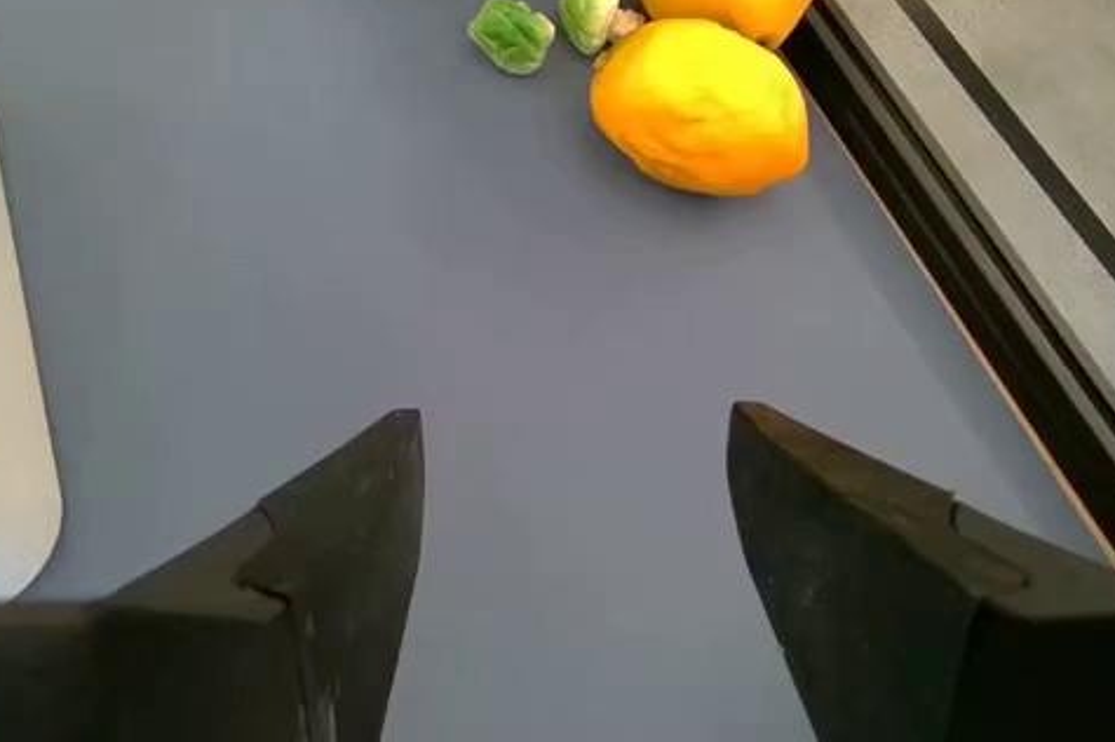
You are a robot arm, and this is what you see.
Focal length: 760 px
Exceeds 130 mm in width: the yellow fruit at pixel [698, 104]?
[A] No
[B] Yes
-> [A] No
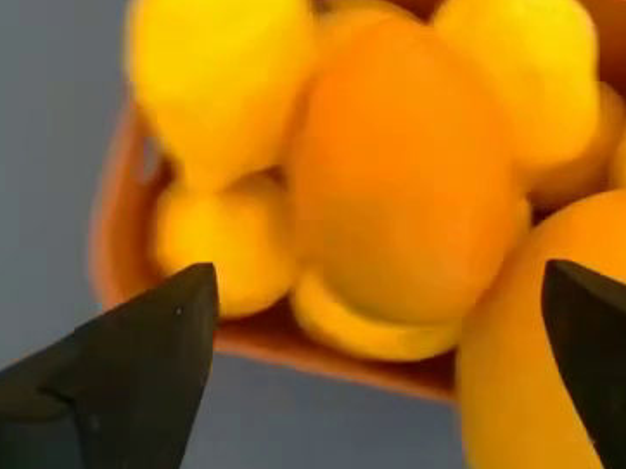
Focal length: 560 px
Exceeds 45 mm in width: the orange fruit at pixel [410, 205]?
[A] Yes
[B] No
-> [A] Yes
